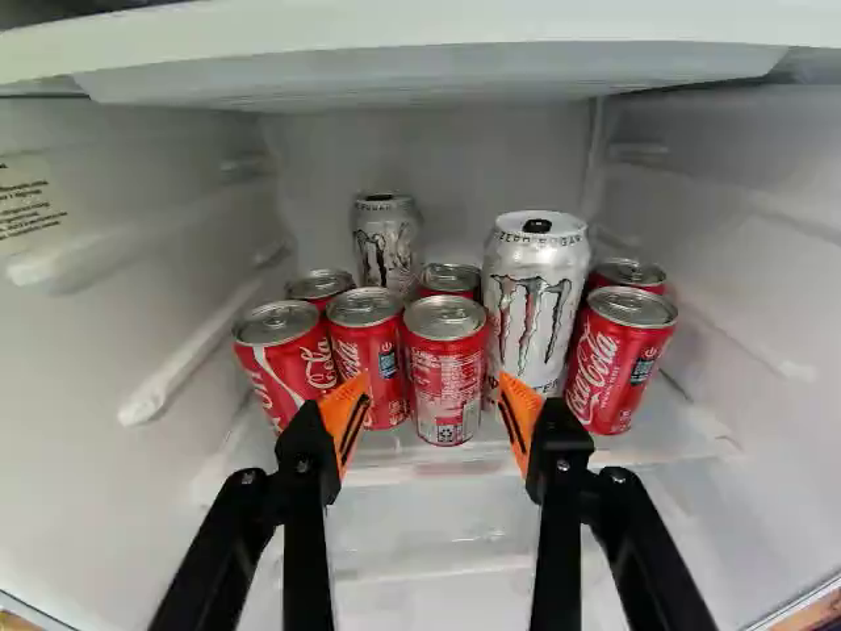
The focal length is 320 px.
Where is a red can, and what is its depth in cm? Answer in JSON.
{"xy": [446, 372], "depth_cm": 19.2}
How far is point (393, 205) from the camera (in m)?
0.262
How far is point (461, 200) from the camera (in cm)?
39.5
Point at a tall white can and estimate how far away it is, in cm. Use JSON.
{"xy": [535, 304], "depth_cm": 20.6}
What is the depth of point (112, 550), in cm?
15.4
